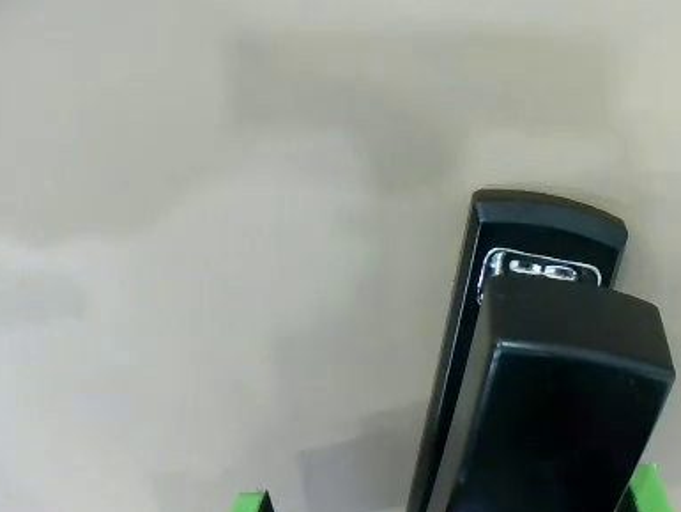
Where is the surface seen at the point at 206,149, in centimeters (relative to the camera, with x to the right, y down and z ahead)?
(-2.9, -2.3, 13.8)

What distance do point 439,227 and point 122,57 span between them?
8.0 cm

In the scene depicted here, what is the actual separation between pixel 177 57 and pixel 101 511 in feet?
0.434

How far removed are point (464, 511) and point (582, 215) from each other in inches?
2.53

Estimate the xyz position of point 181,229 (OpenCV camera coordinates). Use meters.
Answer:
(-0.036, -0.006, 0.144)

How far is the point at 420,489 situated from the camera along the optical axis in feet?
0.487

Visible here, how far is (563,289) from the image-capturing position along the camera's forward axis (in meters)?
0.095

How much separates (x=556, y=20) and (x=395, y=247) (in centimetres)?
5.9

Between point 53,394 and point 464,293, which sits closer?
point 464,293

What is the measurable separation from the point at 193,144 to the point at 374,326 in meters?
0.057

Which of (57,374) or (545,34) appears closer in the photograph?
(545,34)

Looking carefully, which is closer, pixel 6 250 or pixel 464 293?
pixel 464 293

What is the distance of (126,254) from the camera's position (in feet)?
0.486

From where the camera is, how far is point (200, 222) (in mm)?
143

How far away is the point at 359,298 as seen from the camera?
143 mm

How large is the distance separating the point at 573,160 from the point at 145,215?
3.76 inches

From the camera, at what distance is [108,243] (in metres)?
0.148

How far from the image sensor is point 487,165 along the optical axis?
0.130 metres

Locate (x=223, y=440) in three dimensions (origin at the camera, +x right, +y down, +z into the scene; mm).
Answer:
(-31, 47, 160)

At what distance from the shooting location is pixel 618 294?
96 mm

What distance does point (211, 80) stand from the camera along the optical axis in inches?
5.23
